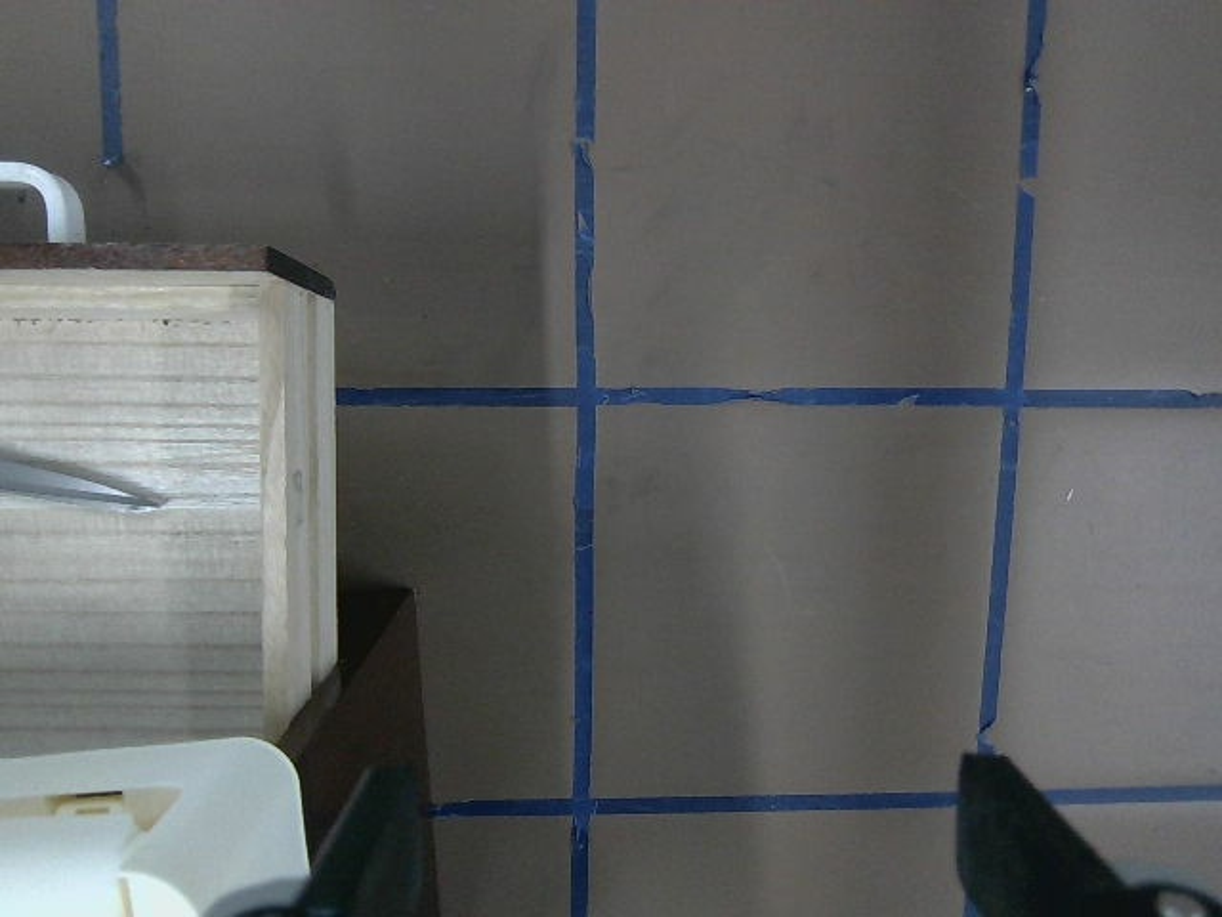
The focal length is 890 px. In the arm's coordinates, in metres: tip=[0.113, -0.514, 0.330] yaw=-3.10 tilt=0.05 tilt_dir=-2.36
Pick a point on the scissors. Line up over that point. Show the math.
Scissors: pixel (23, 478)
Where the gripper would land: (616, 516)
Offset right in the picture ≈ -0.244 m
Offset up in the picture ≈ 0.041 m
Picture right, in the arm's axes = (cos(yaw), sin(yaw)) = (cos(-3.10), sin(-3.10)) = (-0.999, -0.042)
Picture up, in the arm's axes = (-sin(yaw), cos(yaw)) = (0.042, -0.999)
Move = offset right * picture right + offset up * picture up = -0.244 * (-0.999, -0.042) + 0.041 * (0.042, -0.999) = (0.245, -0.031) m
Target = tip + move = (0.113, -0.514) + (0.245, -0.031) = (0.358, -0.545) m
Distance to move = sqrt(0.245^2 + (-0.031)^2) = 0.247 m
Lined up before moving (within 0.02 m)? 0.247 >= 0.02, so no
